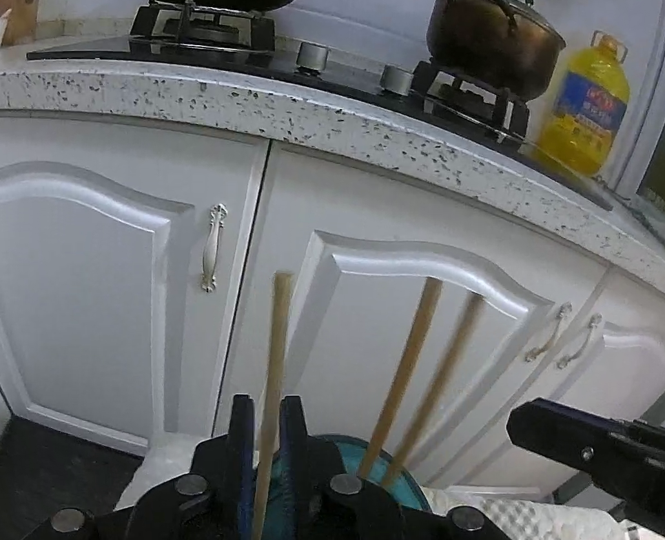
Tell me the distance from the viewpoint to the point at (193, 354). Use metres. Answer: 0.495 metres.
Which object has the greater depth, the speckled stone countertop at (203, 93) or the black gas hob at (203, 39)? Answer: The black gas hob.
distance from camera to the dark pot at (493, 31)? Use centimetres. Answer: 46.7 centimetres.
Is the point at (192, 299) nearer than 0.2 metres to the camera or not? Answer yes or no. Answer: No.
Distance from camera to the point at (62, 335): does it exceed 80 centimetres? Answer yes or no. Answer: No.
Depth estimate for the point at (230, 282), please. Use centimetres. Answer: 43.2 centimetres.
